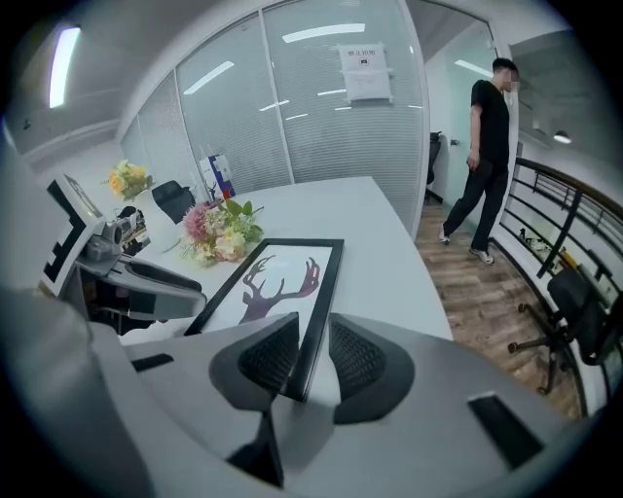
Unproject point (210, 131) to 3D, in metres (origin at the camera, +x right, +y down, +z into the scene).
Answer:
(-1.042, -1.165, 1.099)

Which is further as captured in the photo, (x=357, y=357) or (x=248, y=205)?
(x=248, y=205)

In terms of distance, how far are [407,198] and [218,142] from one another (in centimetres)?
192.6

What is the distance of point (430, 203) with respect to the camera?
2.091 m

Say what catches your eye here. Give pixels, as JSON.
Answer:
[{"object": "person", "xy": [493, 146]}]

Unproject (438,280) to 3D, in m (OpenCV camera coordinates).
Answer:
(1.012, 0.284, 0.951)

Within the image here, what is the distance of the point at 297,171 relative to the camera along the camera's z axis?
4.092 feet

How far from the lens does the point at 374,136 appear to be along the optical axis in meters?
0.950

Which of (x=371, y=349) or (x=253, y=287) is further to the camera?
(x=253, y=287)

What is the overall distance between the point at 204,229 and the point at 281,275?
0.179 meters

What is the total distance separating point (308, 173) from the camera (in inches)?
48.86

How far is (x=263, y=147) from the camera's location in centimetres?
115.0

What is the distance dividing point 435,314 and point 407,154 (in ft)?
4.384

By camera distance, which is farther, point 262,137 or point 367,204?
point 262,137

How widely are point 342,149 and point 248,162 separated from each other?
883 millimetres

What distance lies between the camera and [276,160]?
1.208 metres

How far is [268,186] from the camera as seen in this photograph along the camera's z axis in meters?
1.371

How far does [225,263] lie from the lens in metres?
0.267
